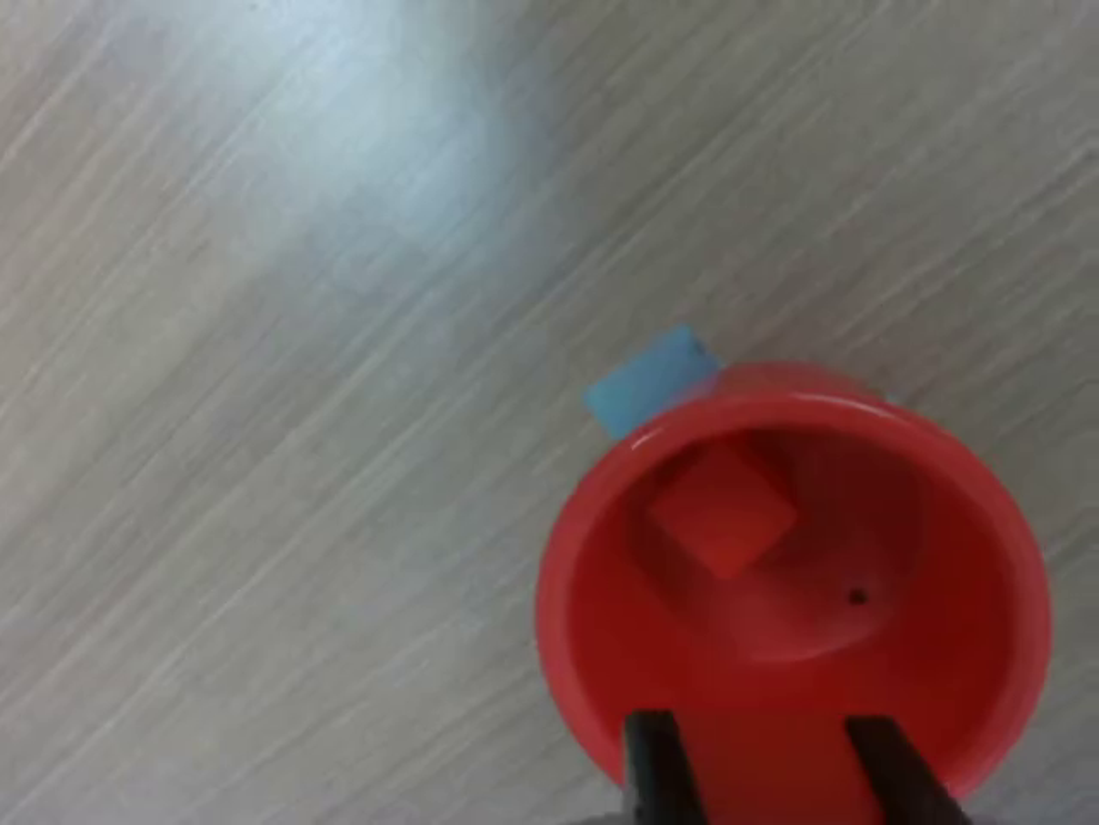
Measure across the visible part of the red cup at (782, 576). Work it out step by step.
Actual size ≈ 9.3 cm
Edges: (541, 567), (1046, 586)
Size in the image = sqrt((1046 - 541)^2 + (586 - 567)^2) = 505 px
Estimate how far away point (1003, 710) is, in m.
0.199
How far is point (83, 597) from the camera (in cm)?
31.3
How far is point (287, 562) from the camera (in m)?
0.299
